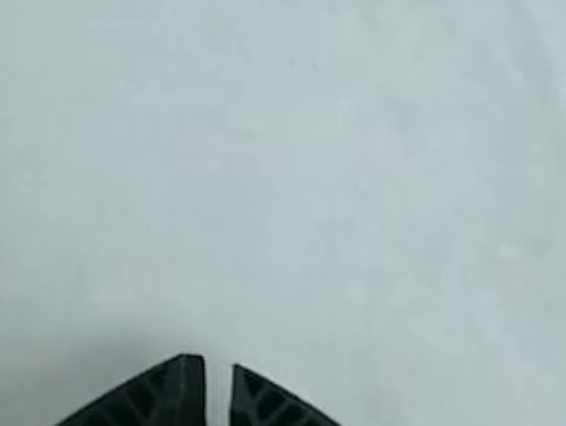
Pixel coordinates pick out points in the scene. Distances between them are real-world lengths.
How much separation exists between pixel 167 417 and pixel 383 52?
0.229 feet

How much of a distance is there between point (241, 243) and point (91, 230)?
0.084 ft

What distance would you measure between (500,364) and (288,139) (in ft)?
0.17

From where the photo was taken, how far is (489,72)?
14.4 centimetres

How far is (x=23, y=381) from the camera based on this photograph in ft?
0.46

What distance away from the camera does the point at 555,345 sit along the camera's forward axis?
0.14 metres

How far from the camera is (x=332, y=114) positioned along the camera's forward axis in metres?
0.14

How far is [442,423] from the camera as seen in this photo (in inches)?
5.45

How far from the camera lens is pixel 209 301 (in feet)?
0.47

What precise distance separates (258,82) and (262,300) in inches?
1.44

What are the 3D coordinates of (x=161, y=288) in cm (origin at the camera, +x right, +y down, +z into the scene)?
(-2.0, 1.3, 14.2)

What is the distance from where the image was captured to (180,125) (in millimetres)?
145

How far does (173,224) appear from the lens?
14.3 centimetres

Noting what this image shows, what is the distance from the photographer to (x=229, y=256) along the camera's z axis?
142 millimetres

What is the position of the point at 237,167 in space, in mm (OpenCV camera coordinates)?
(-8, -8, 144)

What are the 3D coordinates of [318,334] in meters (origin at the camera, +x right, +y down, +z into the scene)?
(0.006, 0.020, 0.141)

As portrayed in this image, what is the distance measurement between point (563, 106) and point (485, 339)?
40 mm

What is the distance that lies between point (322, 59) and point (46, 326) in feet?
0.21
